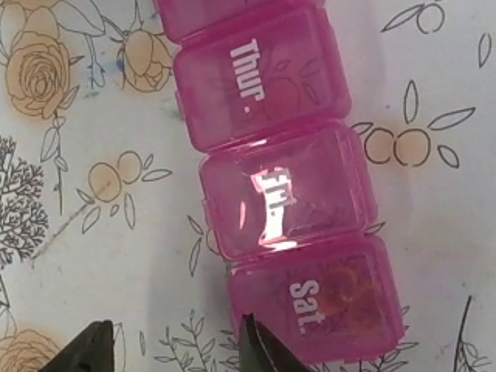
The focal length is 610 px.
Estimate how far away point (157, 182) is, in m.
0.185
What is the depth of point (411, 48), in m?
0.152
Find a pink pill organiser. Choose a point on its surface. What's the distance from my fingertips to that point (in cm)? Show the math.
Where the fingertips would meet: at (176, 334), depth ≈ 14.9 cm
Pink pill organiser: at (265, 75), depth ≈ 14.4 cm
Forward = object depth - fingertip depth = 14.4 - 14.9 = -0.5 cm
Right of the fingertips ≈ 2.1 cm
Down from the fingertips ≈ -6.2 cm
Straight-line distance = √(forward² + right² + down²) = √((-0.5)² + 2.1² + (-6.2)²) = 6.6 cm
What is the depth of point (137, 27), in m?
0.182
